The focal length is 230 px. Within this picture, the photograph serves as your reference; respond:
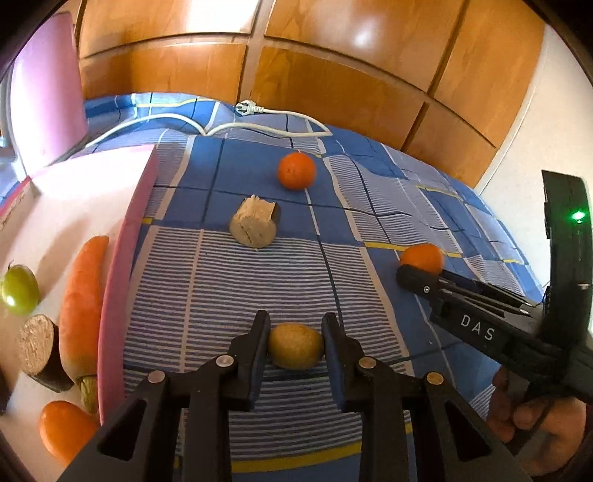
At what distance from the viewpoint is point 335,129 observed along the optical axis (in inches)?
14.78

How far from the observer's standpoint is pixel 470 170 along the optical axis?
1.715 feet

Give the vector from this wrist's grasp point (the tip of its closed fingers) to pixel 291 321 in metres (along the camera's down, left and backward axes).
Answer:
(0.002, 0.001, 0.000)

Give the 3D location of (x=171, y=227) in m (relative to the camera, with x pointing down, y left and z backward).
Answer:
(-0.024, 0.092, -0.153)

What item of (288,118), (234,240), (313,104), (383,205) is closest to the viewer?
(234,240)

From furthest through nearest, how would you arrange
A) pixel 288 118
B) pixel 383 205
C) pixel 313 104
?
pixel 313 104
pixel 288 118
pixel 383 205

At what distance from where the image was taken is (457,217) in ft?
1.024

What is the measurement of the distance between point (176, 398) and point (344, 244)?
0.548 feet

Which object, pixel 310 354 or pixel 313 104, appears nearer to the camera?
pixel 310 354

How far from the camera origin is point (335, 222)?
8.20 inches

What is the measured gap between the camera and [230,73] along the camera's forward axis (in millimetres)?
296

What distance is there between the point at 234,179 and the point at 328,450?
230 mm

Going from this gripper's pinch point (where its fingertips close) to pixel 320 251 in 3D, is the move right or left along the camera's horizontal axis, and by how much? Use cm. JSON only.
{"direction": "right", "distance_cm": 2.1}

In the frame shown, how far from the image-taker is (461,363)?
133 millimetres

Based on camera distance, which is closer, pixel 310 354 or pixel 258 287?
pixel 310 354

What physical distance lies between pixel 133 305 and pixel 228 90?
1.308 feet

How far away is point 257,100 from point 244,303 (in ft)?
1.284

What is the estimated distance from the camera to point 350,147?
34.0cm

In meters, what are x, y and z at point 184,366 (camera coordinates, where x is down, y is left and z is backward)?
(0.054, 0.055, -0.095)

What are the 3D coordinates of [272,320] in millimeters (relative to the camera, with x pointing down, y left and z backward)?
(36, 13, -128)

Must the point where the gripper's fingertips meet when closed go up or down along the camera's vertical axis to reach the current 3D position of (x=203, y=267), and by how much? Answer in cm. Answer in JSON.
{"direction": "up", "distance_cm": 2.9}

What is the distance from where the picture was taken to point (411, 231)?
23.5 centimetres

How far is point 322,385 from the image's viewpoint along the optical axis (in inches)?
4.23

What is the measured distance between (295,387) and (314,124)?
0.379 metres

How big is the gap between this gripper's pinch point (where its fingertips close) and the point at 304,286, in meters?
0.026

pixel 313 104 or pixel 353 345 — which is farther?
pixel 313 104

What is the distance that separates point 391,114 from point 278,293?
0.477m
